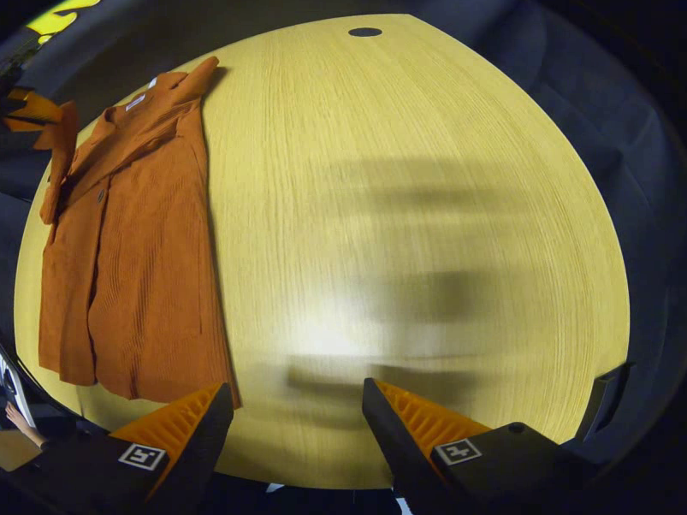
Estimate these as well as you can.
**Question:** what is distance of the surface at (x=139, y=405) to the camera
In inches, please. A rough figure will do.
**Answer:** 8

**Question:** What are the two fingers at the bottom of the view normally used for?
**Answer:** They are gripper fingers, used for grasping and picking things up.

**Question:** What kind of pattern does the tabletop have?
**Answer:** It has a fine, streaky wood-grain pattern.

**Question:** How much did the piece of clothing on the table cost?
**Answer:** Can't tell from the photo.

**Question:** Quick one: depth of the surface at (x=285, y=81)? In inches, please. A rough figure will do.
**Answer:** 11

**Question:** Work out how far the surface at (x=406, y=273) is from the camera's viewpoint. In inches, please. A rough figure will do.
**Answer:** 8

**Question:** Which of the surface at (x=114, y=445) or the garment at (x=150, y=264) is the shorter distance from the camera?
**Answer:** surface at (x=114, y=445)

